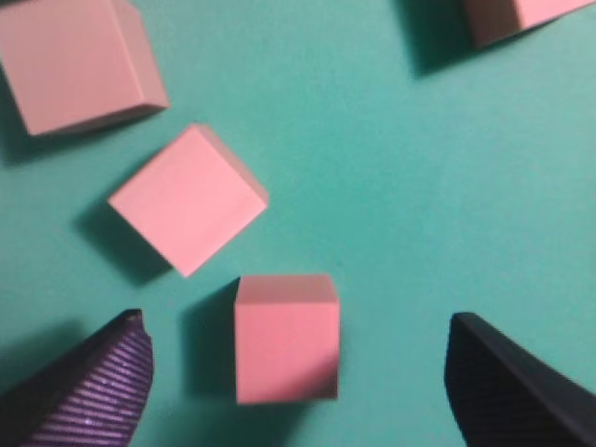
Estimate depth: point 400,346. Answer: Roughly 0.170 m.
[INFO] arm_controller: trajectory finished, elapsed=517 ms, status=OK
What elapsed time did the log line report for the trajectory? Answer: 517 ms
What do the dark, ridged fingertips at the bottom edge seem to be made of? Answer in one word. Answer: Plastic
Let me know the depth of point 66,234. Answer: Depth: 0.154 m.
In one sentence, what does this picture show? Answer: A gripper's view of several pink cubes scattered on a teal surface, with one of them lying between its two dark fingers.
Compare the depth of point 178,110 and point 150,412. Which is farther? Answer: Point 150,412 is the more distant one.
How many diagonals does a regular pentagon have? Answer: Five diagonals
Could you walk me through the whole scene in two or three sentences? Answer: Four pink blocks rest on a plain teal surface, with one at the upper left, one partly cut off at the upper right, one angled like a diamond at the left of centre, and one near the bottom centre. Two dark gripper fingers reach in from the bottom edge, on either side of the nearest block. Soft shadows fall to the left of the blocks.
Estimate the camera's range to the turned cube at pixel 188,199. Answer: I'd estimate 0.125 m.
